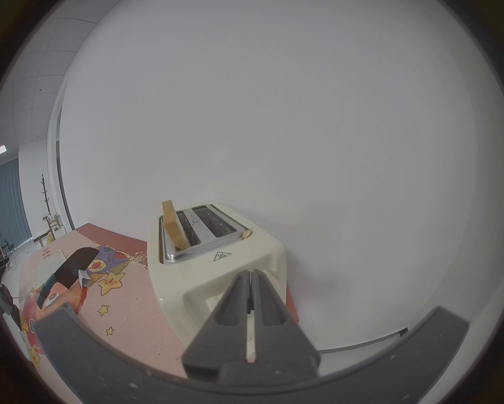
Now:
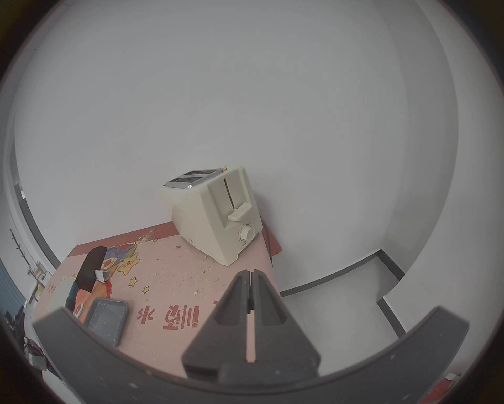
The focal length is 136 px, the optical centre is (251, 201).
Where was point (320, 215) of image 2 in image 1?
[362, 293]
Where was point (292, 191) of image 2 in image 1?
[339, 262]
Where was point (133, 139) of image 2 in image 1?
[152, 141]
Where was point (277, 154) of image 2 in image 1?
[336, 209]
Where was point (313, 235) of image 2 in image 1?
[342, 312]
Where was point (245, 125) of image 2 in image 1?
[301, 155]
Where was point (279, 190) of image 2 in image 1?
[322, 257]
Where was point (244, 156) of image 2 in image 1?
[288, 201]
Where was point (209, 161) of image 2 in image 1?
[236, 196]
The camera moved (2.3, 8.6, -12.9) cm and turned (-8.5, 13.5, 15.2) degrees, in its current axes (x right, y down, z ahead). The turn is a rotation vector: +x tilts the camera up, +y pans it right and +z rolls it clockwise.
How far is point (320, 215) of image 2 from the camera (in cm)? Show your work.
Same point in image 1: (362, 293)
Lens distortion: too large to triangulate
Depth ≈ 53.7 cm
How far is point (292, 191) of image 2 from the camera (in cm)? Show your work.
Same point in image 1: (339, 262)
Lens distortion: too large to triangulate
Depth ≈ 47.4 cm
